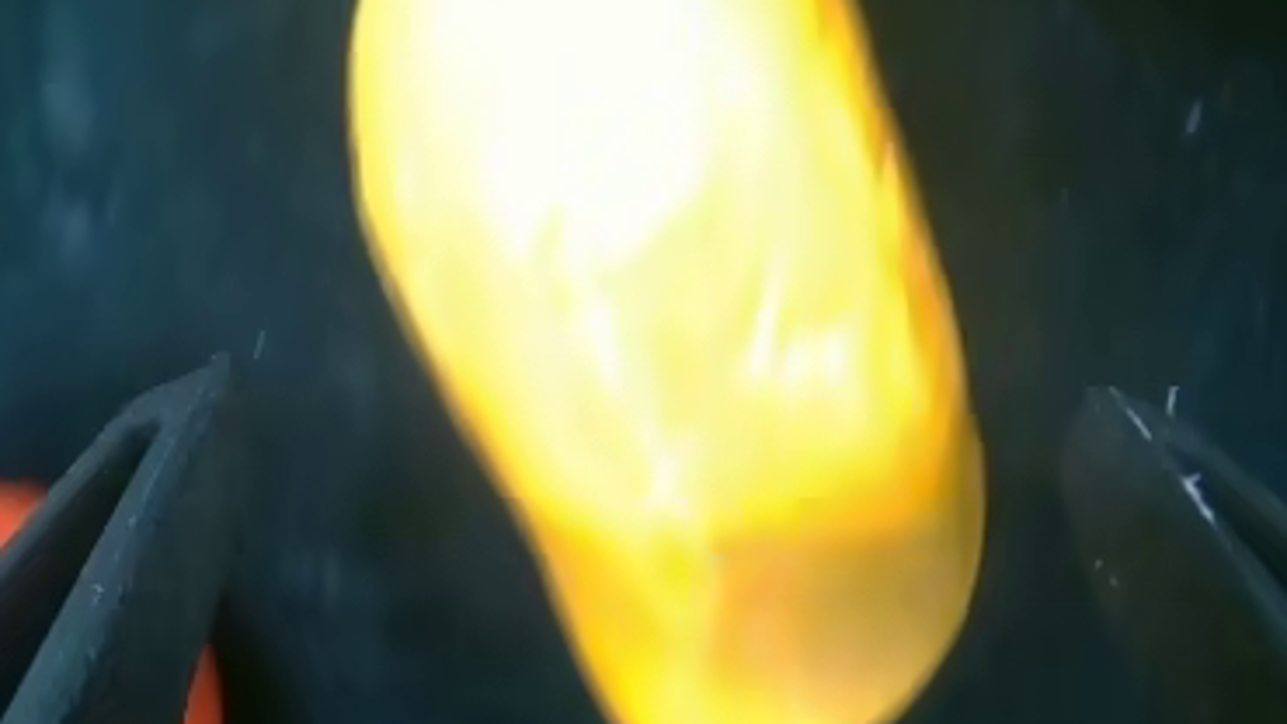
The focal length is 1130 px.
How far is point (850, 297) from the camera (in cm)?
11.0
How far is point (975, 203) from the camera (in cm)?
15.2
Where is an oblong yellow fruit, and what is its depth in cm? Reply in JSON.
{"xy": [662, 283], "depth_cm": 10.9}
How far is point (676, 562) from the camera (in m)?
0.120
